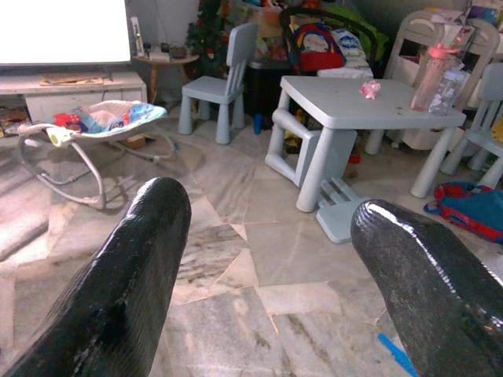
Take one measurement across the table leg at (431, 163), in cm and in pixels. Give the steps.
True span ~ 36.3 cm
Endpoints: (416, 196), (450, 127)
Span in the image = sqrt((450 - 416)**2 + (196 - 127)**2) = 77 px
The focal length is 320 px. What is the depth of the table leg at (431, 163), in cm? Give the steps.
Distance = focal length * true span / span in the image = 320 * 36.3 / 77 = 150.9 cm
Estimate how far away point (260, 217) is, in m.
1.35
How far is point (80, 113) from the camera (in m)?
1.52
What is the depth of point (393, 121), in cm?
127.8
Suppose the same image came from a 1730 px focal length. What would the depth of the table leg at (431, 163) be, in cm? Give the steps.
Distance = focal length * true span / span in the image = 1730 * 36.3 / 77 = 815.6 cm
